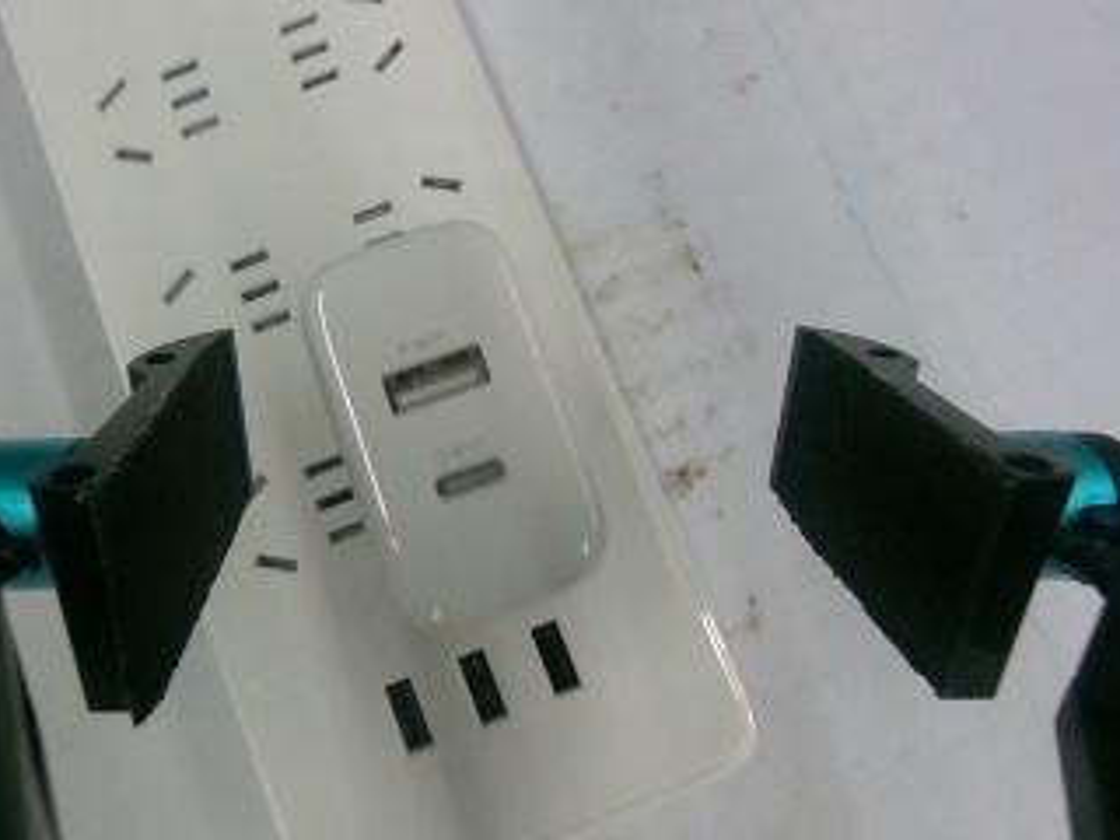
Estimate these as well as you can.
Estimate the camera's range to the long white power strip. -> Roughly 14.5 centimetres.
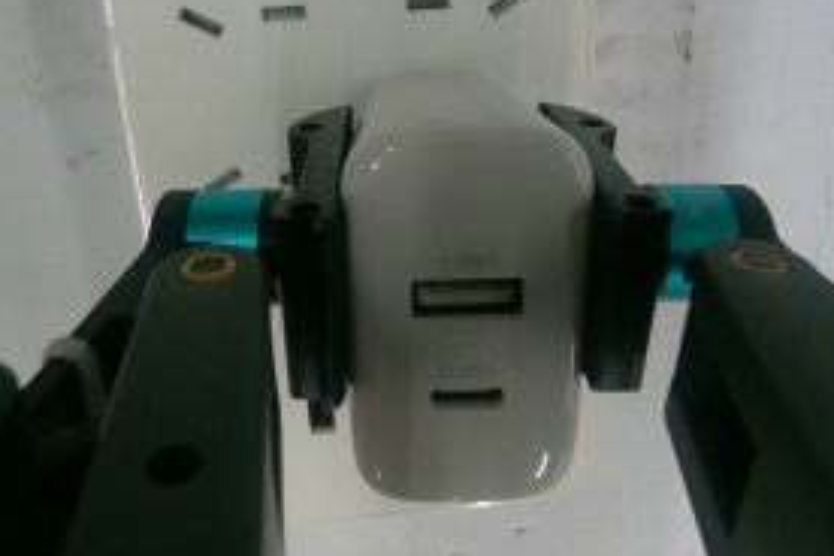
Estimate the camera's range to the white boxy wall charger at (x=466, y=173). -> Roughly 7.9 centimetres.
